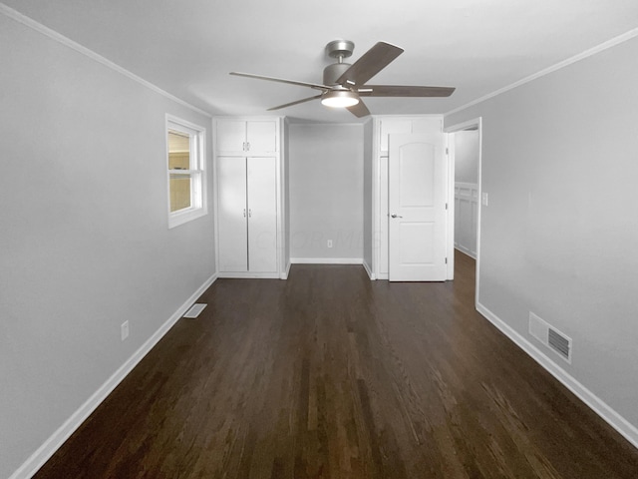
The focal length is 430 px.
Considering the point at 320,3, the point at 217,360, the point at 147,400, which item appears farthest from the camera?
the point at 217,360

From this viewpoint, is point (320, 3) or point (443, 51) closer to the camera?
point (320, 3)

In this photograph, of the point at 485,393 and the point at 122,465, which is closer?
the point at 122,465

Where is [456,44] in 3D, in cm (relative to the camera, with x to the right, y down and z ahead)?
(79, -112, 249)

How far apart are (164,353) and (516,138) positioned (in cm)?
334

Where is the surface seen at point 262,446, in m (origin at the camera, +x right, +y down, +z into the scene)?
(-0.29, 1.08, 2.26)

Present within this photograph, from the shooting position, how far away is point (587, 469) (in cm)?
207

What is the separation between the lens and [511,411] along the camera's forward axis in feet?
8.46

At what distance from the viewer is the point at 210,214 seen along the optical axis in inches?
221

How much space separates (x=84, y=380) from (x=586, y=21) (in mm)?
3317

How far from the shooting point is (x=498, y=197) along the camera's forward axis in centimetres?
393

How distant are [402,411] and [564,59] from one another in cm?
247

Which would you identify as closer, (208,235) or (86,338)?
(86,338)

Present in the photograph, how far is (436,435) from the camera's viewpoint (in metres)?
2.36

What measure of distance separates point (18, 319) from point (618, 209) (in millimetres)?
3146

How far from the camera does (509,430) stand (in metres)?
2.39

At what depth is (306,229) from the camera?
6770 mm

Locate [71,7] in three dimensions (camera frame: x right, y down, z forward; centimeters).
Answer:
(-110, -103, 192)

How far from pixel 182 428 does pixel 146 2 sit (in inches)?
84.8

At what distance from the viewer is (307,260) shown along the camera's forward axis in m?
6.83

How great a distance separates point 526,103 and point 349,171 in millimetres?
3471

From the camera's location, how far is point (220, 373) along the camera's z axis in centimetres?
310

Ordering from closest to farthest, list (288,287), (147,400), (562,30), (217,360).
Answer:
(562,30), (147,400), (217,360), (288,287)
